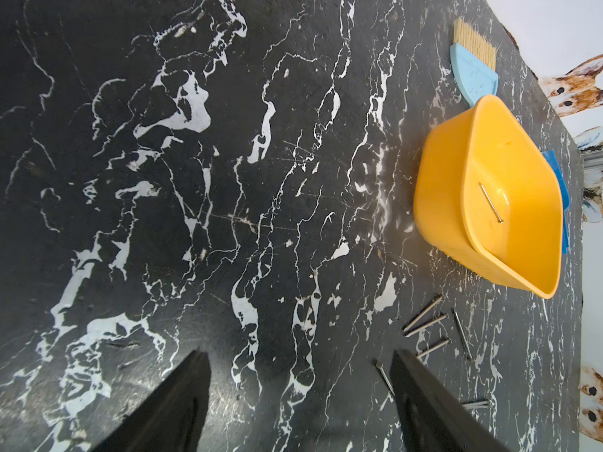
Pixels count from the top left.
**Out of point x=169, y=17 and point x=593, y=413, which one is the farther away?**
Point x=593, y=413.

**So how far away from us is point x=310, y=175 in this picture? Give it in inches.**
Approx. 8.5 inches.

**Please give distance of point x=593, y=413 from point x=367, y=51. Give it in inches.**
Approx. 31.5 inches.

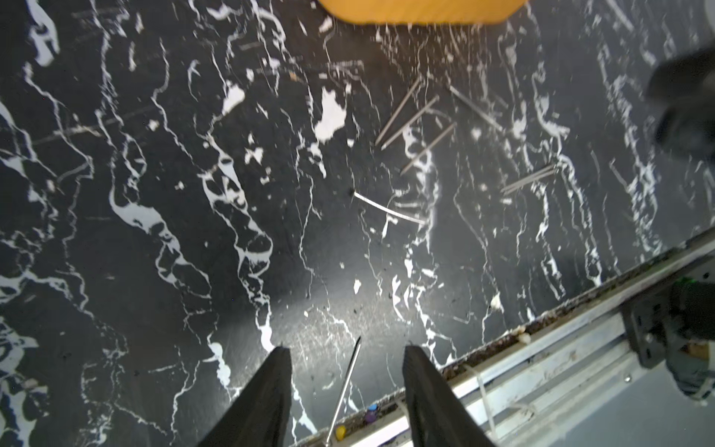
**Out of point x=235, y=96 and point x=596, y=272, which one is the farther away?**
Point x=596, y=272.

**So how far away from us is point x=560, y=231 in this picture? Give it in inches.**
Approx. 10.4 inches.

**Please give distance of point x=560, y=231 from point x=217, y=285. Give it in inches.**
Approx. 13.0 inches.

